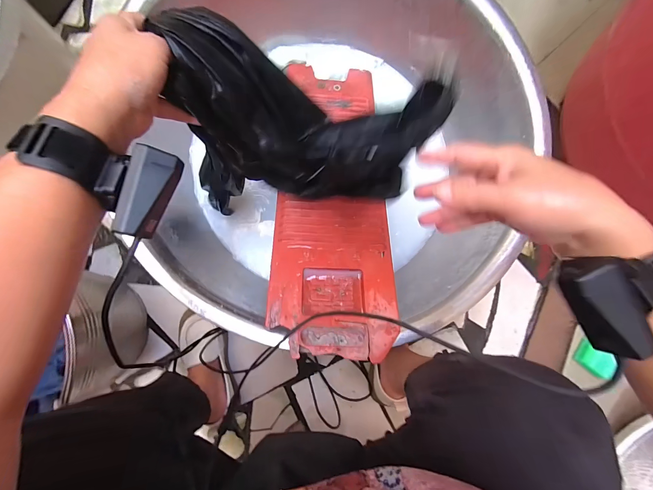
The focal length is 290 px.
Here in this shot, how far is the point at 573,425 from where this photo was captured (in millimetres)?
200

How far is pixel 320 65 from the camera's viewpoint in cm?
69.3

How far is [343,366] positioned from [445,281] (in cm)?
32.1

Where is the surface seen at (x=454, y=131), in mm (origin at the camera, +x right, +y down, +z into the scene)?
(279, -247, 636)

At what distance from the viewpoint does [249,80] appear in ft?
0.91

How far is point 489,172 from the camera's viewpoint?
0.24 m

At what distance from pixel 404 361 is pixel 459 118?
0.51 m

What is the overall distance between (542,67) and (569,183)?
26.92 inches

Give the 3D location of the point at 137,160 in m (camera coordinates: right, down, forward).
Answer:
(-0.140, -0.063, 0.217)

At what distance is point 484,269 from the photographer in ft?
1.58

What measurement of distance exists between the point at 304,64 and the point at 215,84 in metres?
0.52

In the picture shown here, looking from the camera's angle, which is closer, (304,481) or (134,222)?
(134,222)

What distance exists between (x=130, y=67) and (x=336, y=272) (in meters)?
0.35

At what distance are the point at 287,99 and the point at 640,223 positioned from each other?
30.8 cm

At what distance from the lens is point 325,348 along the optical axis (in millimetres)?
408

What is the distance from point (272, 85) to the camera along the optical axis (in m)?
0.29

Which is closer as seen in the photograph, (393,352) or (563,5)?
(393,352)

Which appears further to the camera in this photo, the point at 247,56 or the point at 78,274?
the point at 247,56

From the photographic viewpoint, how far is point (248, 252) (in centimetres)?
62.7

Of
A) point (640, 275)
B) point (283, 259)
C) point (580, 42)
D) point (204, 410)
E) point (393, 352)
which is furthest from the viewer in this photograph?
point (580, 42)

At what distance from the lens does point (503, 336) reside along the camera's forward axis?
2.296 ft

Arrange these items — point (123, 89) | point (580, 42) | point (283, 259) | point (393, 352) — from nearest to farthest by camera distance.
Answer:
point (123, 89) < point (283, 259) < point (393, 352) < point (580, 42)

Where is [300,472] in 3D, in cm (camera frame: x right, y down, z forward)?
(-2.6, 23.1, 29.7)
